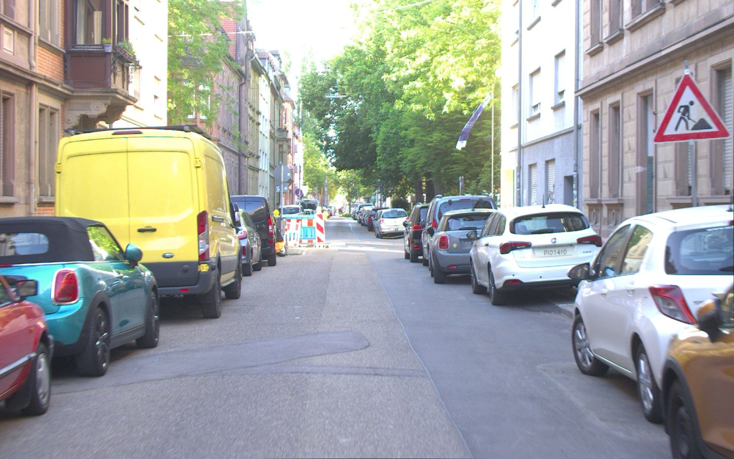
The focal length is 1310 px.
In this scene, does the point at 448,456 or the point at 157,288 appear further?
the point at 157,288

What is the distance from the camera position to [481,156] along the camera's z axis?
7195 centimetres

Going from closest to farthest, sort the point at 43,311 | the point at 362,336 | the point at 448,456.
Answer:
the point at 448,456
the point at 43,311
the point at 362,336

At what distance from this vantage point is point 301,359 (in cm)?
1275

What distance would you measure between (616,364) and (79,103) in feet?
69.2

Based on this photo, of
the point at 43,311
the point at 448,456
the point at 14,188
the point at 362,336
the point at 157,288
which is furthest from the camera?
the point at 14,188

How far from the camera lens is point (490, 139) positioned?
71675 millimetres

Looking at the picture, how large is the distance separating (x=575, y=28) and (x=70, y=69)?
12.9 m

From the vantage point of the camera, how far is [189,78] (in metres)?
56.0

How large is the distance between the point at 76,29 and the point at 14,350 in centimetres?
2261

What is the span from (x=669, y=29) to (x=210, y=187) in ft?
34.8

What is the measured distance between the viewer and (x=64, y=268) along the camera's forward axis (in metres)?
11.3

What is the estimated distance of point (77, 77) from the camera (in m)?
29.9

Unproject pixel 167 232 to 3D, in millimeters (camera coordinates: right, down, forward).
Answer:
(-2491, 96, 16535)

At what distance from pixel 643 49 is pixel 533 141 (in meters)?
15.6

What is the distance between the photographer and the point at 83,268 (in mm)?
11250

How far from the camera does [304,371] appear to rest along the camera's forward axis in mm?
11686

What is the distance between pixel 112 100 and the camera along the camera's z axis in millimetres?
30017

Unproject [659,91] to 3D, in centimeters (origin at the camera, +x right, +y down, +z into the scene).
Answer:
(546, -246, 2424)

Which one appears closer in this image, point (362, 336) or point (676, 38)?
point (362, 336)

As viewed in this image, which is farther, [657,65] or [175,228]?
[657,65]

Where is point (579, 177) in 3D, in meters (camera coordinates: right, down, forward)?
(5.52, -1.20, 33.55)

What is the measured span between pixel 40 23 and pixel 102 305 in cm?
1638
